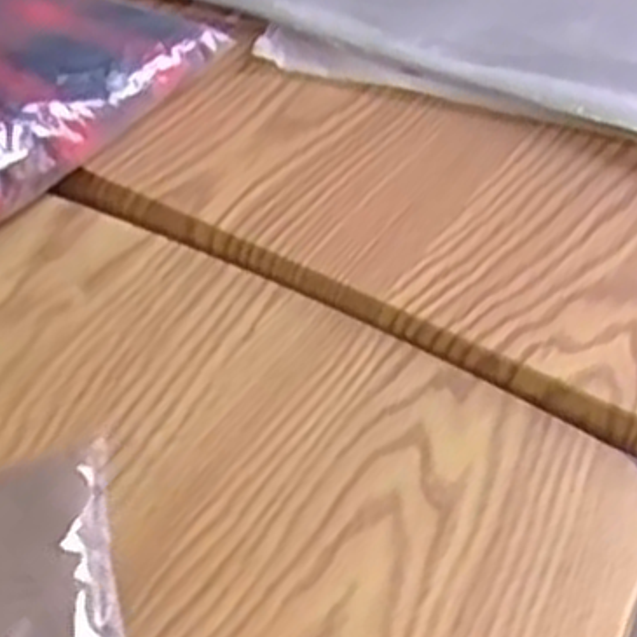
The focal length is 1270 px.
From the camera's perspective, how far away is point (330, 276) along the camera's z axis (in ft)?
1.866

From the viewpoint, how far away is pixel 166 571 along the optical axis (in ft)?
1.524

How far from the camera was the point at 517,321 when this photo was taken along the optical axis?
556 millimetres

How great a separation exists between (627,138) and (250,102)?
0.657ft

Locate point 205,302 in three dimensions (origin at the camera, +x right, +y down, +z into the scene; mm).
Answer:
(-49, -7, 562)

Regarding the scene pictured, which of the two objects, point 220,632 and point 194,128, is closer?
point 220,632

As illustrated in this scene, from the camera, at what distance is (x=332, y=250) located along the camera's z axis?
583 mm

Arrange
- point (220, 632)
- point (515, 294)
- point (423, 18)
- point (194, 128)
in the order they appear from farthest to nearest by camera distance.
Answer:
1. point (423, 18)
2. point (194, 128)
3. point (515, 294)
4. point (220, 632)

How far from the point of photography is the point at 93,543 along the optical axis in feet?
1.239

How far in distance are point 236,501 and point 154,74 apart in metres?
0.237

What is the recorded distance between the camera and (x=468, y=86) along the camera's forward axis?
2.200 feet

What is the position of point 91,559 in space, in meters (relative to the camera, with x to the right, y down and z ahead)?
(-0.063, 0.068, 0.373)

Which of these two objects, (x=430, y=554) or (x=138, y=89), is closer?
(x=430, y=554)

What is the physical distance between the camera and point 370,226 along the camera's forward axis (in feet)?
1.953

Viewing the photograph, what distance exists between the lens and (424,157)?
2.102ft

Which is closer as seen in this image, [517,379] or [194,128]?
[517,379]

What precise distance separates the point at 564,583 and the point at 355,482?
0.089 metres

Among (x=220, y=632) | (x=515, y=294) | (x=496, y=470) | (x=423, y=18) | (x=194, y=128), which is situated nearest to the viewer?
(x=220, y=632)

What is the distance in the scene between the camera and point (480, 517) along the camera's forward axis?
1.598 feet

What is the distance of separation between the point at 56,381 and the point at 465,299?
178mm

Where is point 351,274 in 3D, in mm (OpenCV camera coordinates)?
(15, -20, 572)

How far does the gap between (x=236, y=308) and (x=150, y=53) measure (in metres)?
0.152

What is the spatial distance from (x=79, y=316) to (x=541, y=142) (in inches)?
10.05
